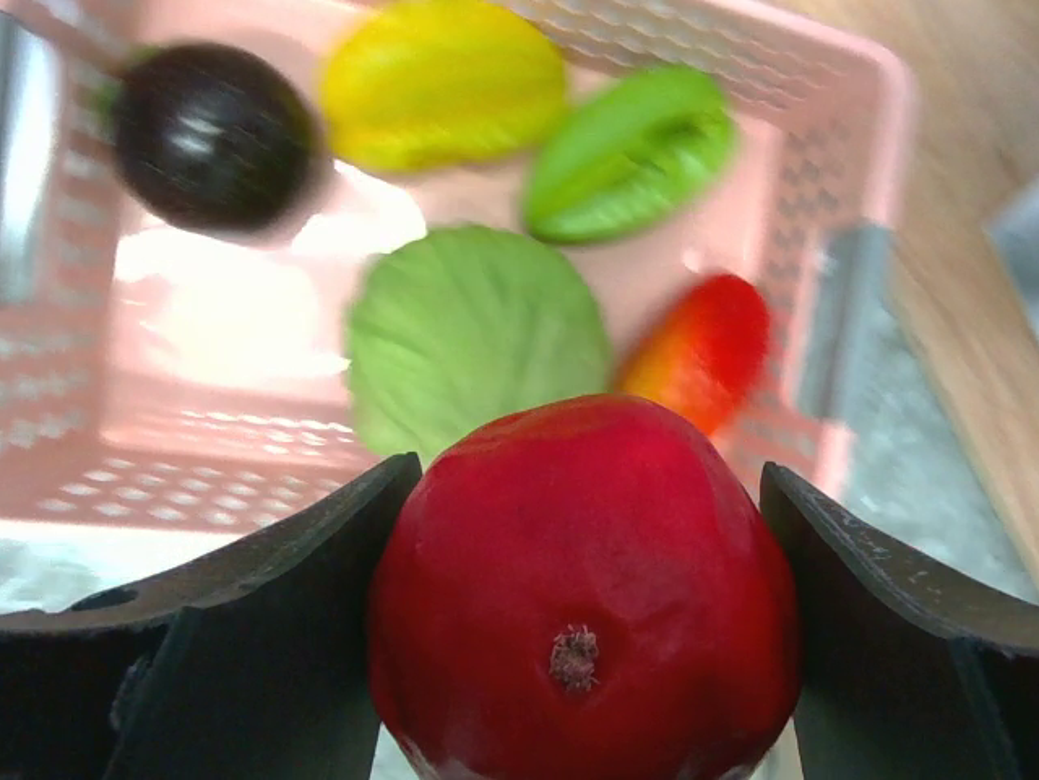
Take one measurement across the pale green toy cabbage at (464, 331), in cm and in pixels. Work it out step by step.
Physical size: about 8.8 cm
Endpoints: (348, 380), (583, 282)
Size in the image = sqrt((583 - 348)^2 + (380 - 282)^2) = 255 px
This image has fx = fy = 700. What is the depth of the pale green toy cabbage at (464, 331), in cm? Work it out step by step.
Distance from the camera = focal length * physical size / size in the image = 700 * 8.8 / 255 = 24.2 cm
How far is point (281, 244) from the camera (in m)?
0.284
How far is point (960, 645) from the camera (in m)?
0.062
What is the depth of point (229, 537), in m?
0.232
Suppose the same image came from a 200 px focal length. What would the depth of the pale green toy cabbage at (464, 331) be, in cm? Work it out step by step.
Distance from the camera = focal length * physical size / size in the image = 200 * 8.8 / 255 = 6.9 cm
